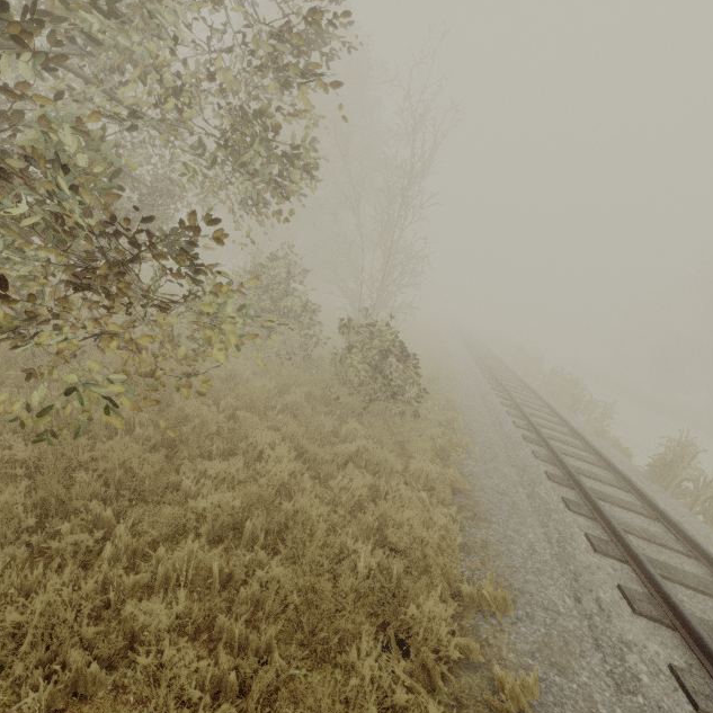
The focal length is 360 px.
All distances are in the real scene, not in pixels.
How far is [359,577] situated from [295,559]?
74 centimetres

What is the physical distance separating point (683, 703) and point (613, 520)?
274 cm

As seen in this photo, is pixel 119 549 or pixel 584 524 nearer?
pixel 119 549

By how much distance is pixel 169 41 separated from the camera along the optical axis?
3.51m

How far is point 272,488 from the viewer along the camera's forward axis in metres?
4.92

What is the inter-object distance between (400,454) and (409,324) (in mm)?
24564

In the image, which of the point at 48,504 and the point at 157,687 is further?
the point at 48,504

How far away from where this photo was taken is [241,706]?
258 cm

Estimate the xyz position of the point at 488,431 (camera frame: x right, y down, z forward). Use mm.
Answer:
(3346, 1918, 9129)

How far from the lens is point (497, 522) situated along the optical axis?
17.4ft

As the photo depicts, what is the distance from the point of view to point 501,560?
4.52m

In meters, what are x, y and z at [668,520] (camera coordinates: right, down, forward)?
(5.60, 2.95, 6.44)

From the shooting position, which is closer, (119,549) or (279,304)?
(119,549)

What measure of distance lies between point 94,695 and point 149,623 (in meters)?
0.48

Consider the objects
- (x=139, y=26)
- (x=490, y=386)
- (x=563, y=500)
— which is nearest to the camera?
(x=139, y=26)

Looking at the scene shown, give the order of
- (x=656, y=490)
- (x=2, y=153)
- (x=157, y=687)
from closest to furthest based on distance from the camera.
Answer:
1. (x=157, y=687)
2. (x=2, y=153)
3. (x=656, y=490)

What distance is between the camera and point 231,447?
19.1 ft

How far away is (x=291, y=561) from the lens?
12.9 ft

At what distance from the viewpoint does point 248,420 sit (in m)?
5.69

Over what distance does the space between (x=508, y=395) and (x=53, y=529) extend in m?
12.6

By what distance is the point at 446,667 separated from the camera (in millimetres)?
3204
